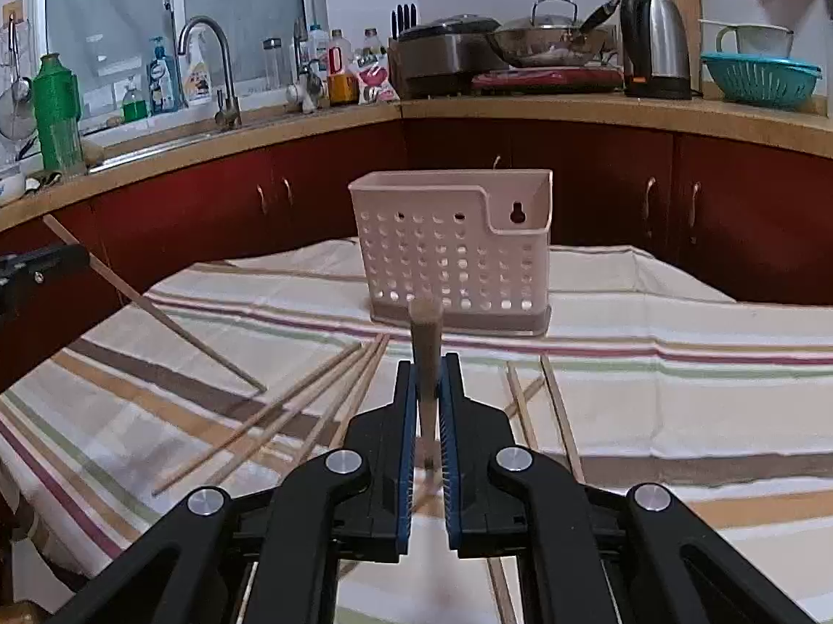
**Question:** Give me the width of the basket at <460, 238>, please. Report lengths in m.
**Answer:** The basket at <460, 238>: about 0.178 metres.

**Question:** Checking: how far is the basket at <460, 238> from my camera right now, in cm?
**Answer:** 38.6 centimetres or so.

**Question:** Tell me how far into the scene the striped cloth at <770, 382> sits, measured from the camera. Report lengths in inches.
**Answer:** Roughly 11.1 inches.

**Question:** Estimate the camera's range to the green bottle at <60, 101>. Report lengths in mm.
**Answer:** I'd estimate 780 millimetres.

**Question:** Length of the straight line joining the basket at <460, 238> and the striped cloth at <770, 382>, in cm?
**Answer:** About 30.7 centimetres, straight-line.

